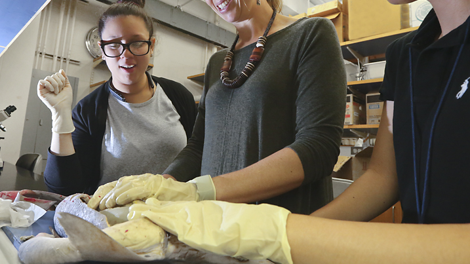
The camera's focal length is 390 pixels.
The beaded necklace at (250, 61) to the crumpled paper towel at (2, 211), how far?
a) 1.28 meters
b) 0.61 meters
b) 0.61 meters
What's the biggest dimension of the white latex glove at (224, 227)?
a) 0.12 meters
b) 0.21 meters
b) 0.21 meters
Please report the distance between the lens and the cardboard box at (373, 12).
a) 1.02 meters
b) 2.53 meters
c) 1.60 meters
b) 2.53 meters
